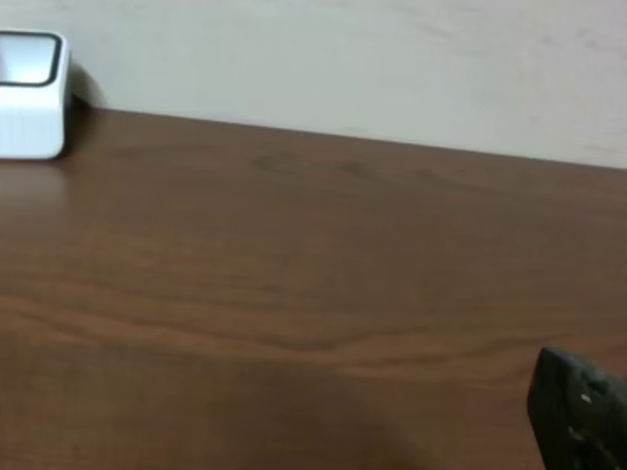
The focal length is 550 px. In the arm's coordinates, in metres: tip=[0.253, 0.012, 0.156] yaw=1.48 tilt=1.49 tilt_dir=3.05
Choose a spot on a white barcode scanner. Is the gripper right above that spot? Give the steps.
White barcode scanner: at (10, 96)
Where the gripper would land: below the image
Error right in the image ≈ -0.199 m
Error up in the image ≈ 0.385 m
Image right, in the arm's axes = (cos(yaw), sin(yaw)) = (cos(1.48), sin(1.48)) = (0.091, 0.996)
Image up, in the arm's axes = (-sin(yaw), cos(yaw)) = (-0.996, 0.091)
Move = error right × image right + error up × image up = -0.199 × (0.091, 0.996) + 0.385 × (-0.996, 0.091) = (-0.402, -0.163) m
Target = tip + move = (0.253, 0.012) + (-0.402, -0.163) = (-0.149, -0.151) m
Distance to move = √((-0.402)² + (-0.163)²) = 0.434 m
Lined up (within 0.02 m)? 0.434 ≥ 0.02, so no
